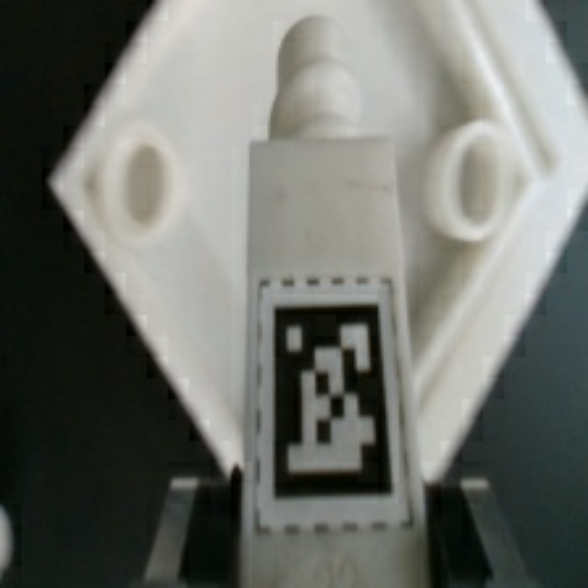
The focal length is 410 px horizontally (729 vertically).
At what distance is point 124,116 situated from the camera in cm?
20.9

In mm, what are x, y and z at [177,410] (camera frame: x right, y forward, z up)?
(-67, 230, -38)

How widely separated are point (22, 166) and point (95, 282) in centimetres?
4.6

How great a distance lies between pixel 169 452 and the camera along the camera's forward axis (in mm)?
232

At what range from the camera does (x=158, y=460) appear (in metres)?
0.232

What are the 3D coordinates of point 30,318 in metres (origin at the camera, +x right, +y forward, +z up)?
(-0.138, 0.215, -0.009)

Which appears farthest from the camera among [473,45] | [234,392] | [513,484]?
[513,484]

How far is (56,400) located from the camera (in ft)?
0.726

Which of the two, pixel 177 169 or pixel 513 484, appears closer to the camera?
pixel 177 169

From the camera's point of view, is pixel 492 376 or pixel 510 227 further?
pixel 492 376

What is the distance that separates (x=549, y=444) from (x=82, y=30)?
0.300 metres

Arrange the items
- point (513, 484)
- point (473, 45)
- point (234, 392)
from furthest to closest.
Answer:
point (513, 484)
point (234, 392)
point (473, 45)

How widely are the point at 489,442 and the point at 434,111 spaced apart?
0.394 ft

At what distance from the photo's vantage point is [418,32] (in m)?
0.223

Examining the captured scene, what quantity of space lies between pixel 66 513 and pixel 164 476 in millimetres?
53

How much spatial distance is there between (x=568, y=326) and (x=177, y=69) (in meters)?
0.244

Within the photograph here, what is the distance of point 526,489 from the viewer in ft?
0.869

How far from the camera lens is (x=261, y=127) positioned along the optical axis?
0.218 meters

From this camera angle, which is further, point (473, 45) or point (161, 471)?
point (161, 471)

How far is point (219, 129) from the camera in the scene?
21.6 centimetres

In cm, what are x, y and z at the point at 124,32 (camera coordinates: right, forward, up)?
(-8.7, 20.8, 7.2)

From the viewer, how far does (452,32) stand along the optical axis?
0.676 feet

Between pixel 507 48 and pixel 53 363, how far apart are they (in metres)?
0.255
